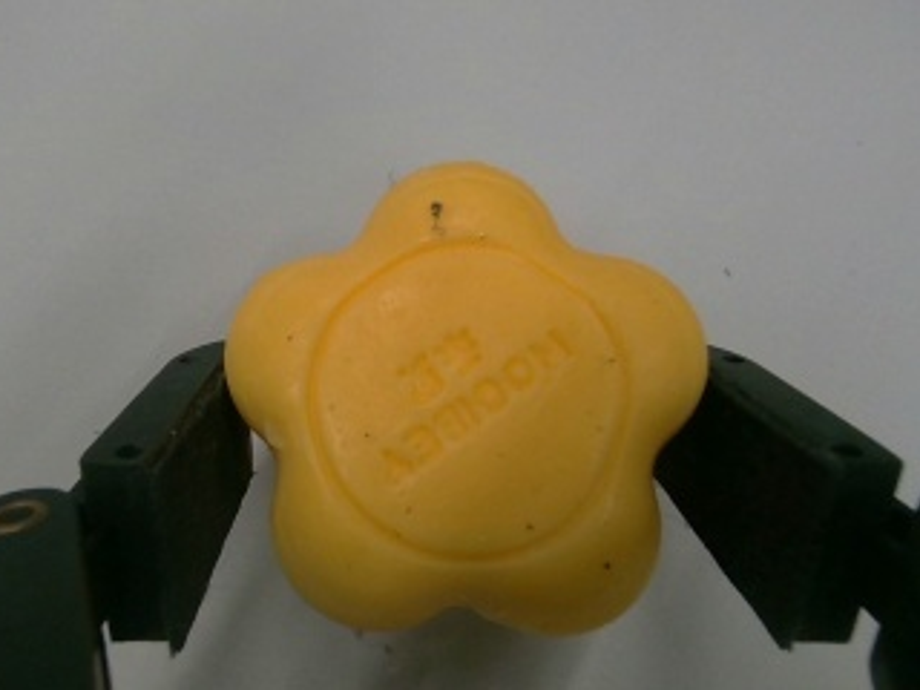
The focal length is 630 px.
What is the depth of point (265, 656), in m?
0.109
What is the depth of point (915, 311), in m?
0.122
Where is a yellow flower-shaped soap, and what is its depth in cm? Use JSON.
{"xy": [467, 360], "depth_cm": 6.8}
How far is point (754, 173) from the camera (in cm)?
13.3
